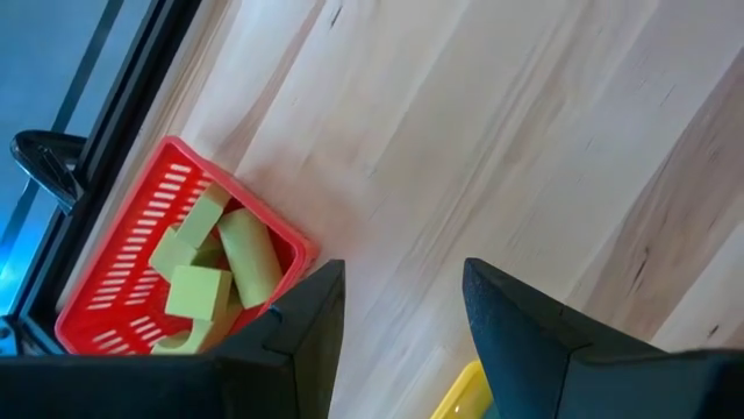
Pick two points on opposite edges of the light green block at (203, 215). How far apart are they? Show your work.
Real size ≈ 1.7 cm
Endpoints: (191, 207), (216, 223)
Size in the image = √((216 − 191)² + (223 − 207)²) = 30 px
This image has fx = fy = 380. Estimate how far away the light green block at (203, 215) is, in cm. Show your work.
Depth = focal length × real size ÷ size in the image = 380 × 1.7 ÷ 30 = 21.5 cm
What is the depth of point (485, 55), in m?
0.220
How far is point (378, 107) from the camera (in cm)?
23.9
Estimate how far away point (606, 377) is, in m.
0.051
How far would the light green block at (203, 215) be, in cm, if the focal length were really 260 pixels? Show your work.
Depth = focal length × real size ÷ size in the image = 260 × 1.7 ÷ 30 = 14.7 cm
